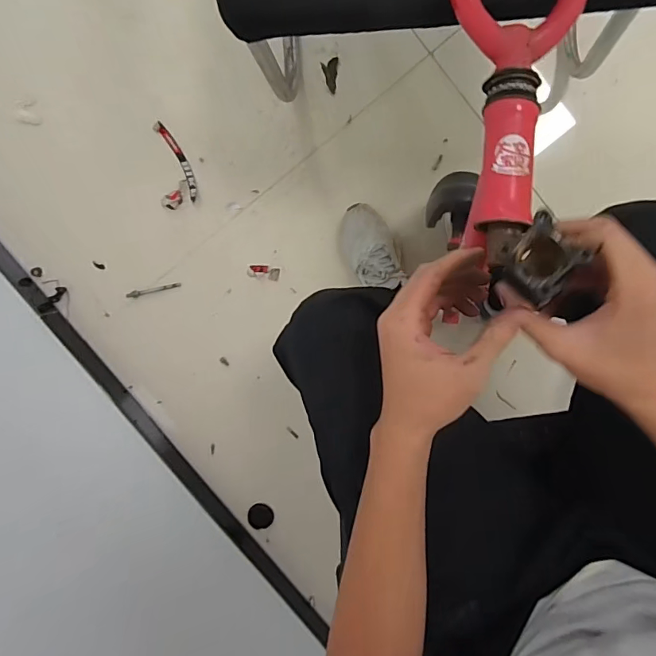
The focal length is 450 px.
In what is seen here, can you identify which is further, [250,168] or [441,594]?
[250,168]

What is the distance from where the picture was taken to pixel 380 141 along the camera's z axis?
0.838 meters

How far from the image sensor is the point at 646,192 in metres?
0.774

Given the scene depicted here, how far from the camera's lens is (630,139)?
76.1 centimetres

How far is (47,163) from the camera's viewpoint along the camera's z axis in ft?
3.214

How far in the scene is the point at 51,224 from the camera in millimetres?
1004

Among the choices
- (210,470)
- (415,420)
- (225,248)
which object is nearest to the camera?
(415,420)

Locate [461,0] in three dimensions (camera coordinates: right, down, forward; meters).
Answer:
(0.114, -0.281, 0.351)

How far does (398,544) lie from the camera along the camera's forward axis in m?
0.341

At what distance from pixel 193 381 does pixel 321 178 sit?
0.501m

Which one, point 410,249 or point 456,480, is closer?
point 456,480

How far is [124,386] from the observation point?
1.045 meters

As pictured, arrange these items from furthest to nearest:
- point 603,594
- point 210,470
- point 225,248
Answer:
point 210,470 > point 225,248 > point 603,594

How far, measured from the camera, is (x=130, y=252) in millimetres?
994

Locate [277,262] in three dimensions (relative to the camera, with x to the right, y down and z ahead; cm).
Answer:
(-9.8, -13.8, 94.4)

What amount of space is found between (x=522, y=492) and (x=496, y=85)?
0.390 m

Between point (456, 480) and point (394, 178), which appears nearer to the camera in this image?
point (456, 480)

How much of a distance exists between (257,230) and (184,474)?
518 millimetres

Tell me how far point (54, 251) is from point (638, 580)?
3.642 ft

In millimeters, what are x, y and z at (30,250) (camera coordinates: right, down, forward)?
(-603, -168, 1025)

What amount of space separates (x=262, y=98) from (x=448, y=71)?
370 millimetres

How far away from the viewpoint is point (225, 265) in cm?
95.3

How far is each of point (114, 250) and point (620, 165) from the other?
3.351 feet
